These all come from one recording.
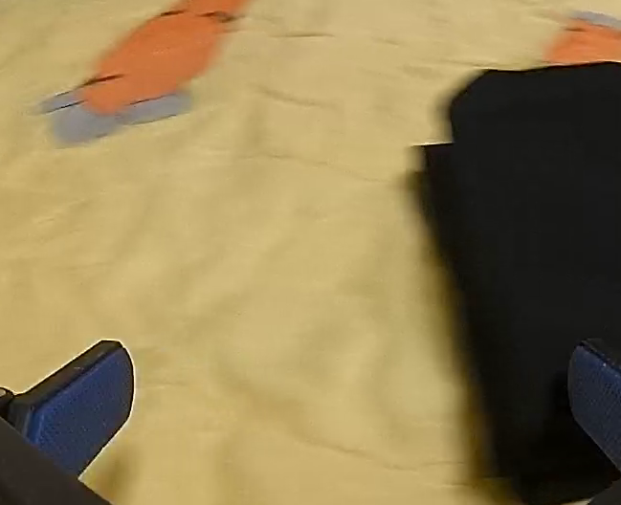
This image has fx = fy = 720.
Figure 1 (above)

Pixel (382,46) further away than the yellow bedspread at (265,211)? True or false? true
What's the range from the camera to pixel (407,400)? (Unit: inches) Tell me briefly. That's 7.9 in.
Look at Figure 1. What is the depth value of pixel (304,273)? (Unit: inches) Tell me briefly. 9.9 in.
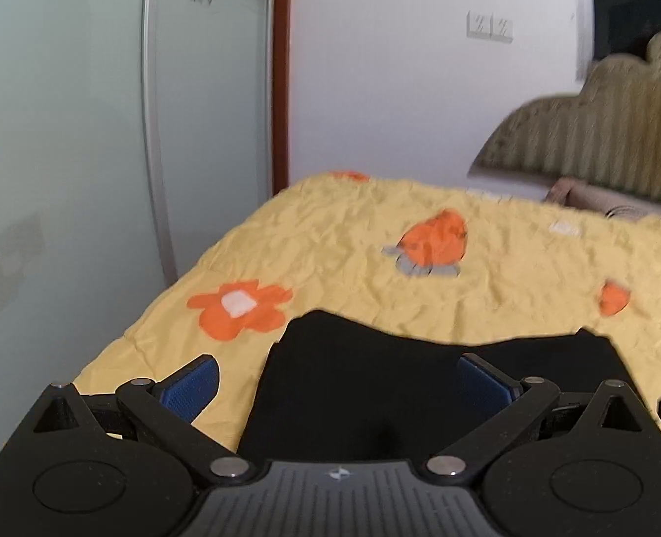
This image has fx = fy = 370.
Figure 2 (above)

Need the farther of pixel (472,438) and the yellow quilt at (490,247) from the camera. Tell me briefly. The more distant is the yellow quilt at (490,247).
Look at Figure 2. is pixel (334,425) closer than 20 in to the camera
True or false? true
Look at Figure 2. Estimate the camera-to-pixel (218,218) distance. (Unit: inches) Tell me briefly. It's about 40.4 in away.
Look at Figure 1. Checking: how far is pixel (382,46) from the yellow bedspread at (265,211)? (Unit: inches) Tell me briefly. Best guess: 6.1 in.
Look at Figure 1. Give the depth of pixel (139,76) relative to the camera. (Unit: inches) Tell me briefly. The depth is 16.0 in.
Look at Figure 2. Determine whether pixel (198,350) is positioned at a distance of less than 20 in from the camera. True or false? true
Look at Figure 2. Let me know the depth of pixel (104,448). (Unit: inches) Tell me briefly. Maybe 2.3 in.
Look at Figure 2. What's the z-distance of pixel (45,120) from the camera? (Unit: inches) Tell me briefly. It's about 15.2 in away.
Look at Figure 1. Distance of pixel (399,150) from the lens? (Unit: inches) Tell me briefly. Approximately 11.9 in.
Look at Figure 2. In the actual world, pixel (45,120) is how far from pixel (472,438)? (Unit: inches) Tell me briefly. I'd say 23.9 in.
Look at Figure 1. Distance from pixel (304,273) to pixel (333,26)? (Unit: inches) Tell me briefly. ~8.7 in
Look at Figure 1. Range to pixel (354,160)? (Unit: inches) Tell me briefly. The camera is 11.9 in from pixel (354,160).
